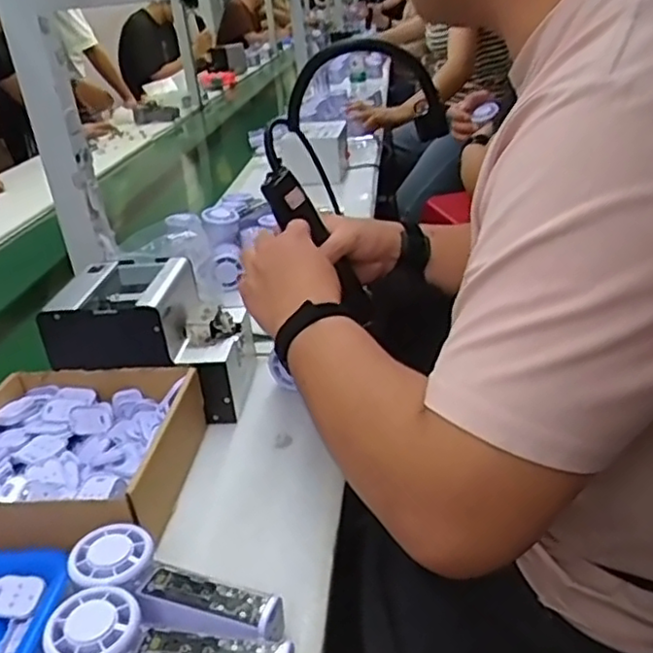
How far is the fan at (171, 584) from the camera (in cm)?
46.4
